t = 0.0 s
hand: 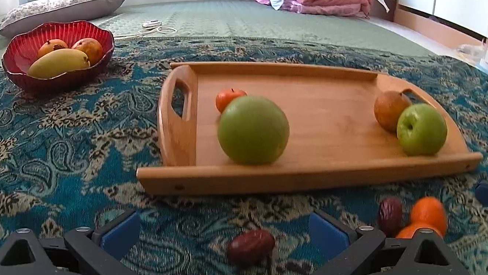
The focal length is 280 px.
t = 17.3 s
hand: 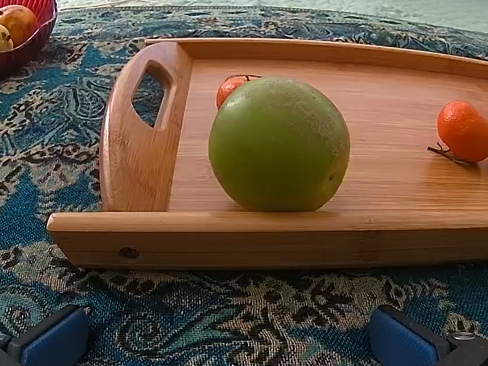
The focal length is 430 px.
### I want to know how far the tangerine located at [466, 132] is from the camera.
8.6 inches.

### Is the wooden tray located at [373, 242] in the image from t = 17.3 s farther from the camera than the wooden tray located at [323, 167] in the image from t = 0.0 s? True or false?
False.

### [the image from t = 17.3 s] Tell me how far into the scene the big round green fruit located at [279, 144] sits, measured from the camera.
6.2 inches.

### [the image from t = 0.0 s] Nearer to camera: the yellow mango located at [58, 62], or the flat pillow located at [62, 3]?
The yellow mango.

